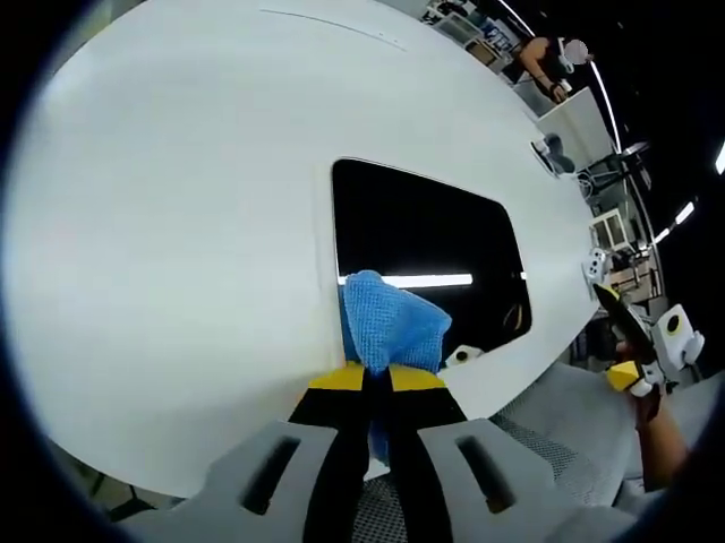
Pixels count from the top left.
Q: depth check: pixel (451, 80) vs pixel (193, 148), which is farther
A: pixel (451, 80)
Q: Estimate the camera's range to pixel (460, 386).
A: approximately 6.6 in
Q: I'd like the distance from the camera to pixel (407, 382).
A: approximately 3.7 in
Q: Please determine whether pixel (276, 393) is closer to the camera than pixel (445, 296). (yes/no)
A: yes
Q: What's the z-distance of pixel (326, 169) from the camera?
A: approximately 6.5 in
